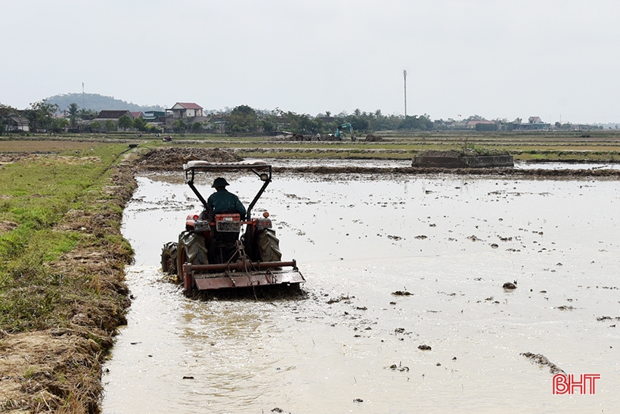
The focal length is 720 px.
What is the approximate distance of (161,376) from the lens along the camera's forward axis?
23.4 feet

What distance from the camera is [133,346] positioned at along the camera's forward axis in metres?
8.09

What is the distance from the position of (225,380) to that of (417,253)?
7622 mm

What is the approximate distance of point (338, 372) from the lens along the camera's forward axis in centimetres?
724

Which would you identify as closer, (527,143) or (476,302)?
(476,302)

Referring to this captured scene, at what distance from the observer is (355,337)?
27.5ft

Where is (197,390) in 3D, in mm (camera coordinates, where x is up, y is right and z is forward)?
(-1727, -1055, 6758)

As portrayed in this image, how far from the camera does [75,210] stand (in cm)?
1788

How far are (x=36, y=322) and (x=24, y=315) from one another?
0.97 ft

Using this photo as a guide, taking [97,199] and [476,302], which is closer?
[476,302]

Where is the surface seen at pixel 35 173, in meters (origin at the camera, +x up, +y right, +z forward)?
(1.41, -11.62, 30.39)

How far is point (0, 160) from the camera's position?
4138cm

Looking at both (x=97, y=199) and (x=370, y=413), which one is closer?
(x=370, y=413)

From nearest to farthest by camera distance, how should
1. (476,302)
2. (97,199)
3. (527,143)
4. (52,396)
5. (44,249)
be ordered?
(52,396), (476,302), (44,249), (97,199), (527,143)

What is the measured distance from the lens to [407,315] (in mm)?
9375

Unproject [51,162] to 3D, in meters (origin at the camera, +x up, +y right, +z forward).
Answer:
(2.40, -13.95, 38.72)

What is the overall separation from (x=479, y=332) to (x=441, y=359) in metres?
1.16

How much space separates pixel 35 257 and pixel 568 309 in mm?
7829

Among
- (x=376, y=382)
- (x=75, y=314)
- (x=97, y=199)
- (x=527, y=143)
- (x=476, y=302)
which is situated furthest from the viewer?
(x=527, y=143)

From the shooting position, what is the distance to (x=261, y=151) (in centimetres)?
6134

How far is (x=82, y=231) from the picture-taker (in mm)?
14688

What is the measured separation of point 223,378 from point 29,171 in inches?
1075

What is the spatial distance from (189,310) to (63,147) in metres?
54.8
